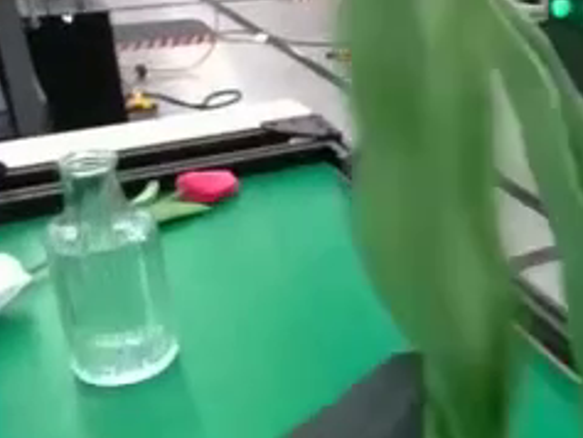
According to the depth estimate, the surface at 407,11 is eleven centimetres from the camera.
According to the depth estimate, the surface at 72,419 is forty-seven centimetres from the camera.
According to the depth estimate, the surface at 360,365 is forty-eight centimetres from the camera.
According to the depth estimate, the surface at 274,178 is seventy-four centimetres from the camera.
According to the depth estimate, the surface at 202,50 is four hundred ten centimetres from the camera.
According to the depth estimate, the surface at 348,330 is fifty-two centimetres from the camera.
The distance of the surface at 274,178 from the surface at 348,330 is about twenty-five centimetres.
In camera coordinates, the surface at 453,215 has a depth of twelve centimetres.
